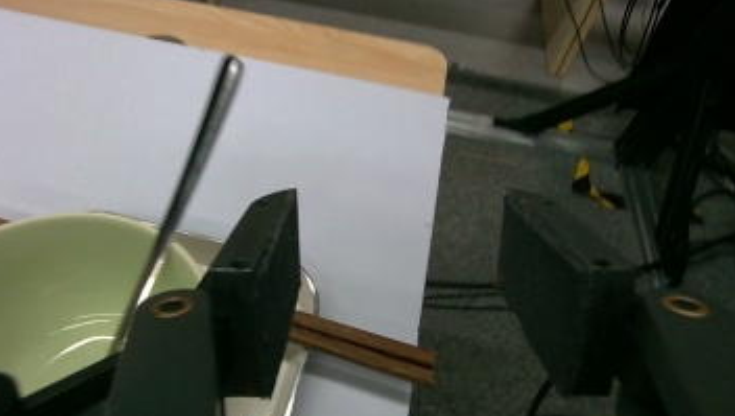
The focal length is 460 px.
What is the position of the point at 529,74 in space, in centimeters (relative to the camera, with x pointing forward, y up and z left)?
(140.8, 41.8, -50.5)

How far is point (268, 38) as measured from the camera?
40.7 cm

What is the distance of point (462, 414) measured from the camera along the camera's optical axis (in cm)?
81.0

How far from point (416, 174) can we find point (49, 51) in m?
0.295

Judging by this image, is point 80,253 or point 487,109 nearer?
point 80,253

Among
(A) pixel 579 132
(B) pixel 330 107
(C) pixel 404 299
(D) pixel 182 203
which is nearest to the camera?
(D) pixel 182 203

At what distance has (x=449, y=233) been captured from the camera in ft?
3.384

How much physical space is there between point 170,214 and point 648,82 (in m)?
1.145

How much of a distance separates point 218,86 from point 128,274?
0.089 m

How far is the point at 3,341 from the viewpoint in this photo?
0.183m

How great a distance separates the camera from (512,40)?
59.65 inches

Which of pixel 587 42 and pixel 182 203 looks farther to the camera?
pixel 587 42

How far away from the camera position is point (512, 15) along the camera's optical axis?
1.617 meters

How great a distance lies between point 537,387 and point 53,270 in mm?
860

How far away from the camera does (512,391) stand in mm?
844

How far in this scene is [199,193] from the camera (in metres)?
0.270

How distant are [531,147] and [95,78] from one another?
1105 mm

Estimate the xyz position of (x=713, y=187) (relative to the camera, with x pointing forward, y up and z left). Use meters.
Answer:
(1.204, 0.056, -0.917)

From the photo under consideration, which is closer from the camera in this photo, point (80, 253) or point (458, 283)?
point (80, 253)

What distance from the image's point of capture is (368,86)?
0.344 m

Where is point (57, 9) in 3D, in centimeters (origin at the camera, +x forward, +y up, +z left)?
(40.1, 18.0, 28.2)

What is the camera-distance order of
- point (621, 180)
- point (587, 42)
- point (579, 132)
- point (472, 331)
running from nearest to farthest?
point (472, 331) → point (621, 180) → point (579, 132) → point (587, 42)

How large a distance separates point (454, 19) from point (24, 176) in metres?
1.529
